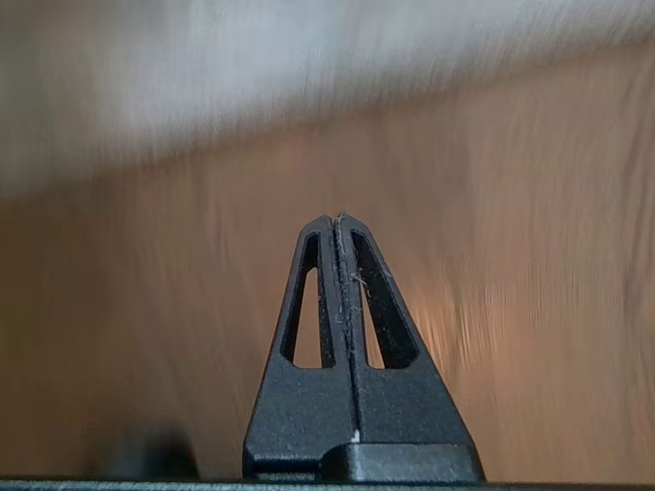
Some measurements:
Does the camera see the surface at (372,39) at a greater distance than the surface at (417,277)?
No
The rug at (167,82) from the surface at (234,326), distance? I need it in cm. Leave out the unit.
27.2
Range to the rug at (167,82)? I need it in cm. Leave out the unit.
41.6
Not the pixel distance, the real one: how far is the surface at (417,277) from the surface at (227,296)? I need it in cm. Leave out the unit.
21.0
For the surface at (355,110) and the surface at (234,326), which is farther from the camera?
surface at (234,326)
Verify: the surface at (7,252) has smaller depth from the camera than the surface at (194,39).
No
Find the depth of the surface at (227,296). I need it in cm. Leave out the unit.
49.4
